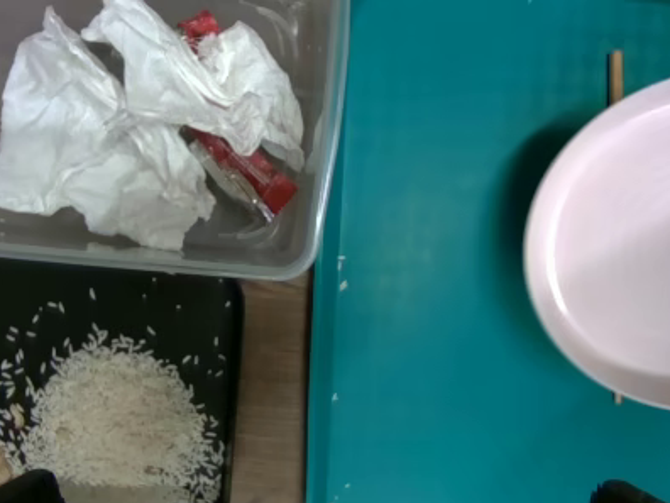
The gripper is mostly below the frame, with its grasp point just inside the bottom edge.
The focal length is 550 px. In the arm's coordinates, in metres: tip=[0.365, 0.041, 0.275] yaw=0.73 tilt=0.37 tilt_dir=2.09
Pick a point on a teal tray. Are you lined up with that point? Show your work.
Teal tray: at (471, 439)
Going straight down, the gripper lands at: (294, 318)
Offset right in the picture ≈ 0.126 m
Offset up in the picture ≈ -0.087 m
Picture right, in the arm's axes = (cos(yaw), sin(yaw)) = (cos(0.73), sin(0.73)) = (0.745, 0.667)
Picture up, in the arm's axes = (-sin(yaw), cos(yaw)) = (-0.667, 0.745)
Move = offset right × picture right + offset up × picture up = 0.126 × (0.745, 0.667) + (-0.087) × (-0.667, 0.745) = (0.152, 0.019) m
Goal = tip + move = (0.365, 0.041) + (0.152, 0.019) = (0.517, 0.060) m
Length of the move = √(0.152² + 0.019²) = 0.153 m
Lined up (within 0.02 m)? 0.153 ≥ 0.02, so no
